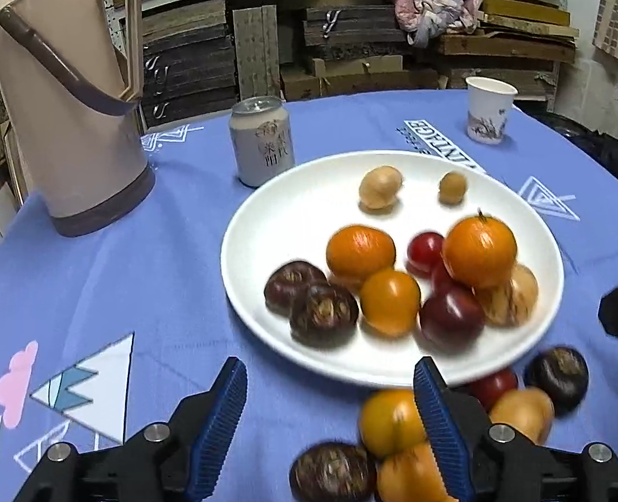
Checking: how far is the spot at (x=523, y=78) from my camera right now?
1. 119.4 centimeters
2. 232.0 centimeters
1.
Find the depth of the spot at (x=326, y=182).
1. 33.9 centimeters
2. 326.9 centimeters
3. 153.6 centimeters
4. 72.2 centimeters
1.
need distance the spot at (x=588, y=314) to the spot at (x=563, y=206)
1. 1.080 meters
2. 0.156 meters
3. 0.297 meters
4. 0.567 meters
2.
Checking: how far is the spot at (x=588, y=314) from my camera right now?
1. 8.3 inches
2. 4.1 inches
1.
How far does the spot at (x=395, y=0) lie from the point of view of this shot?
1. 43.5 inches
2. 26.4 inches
1.
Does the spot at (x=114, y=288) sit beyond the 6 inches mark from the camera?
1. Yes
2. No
1.
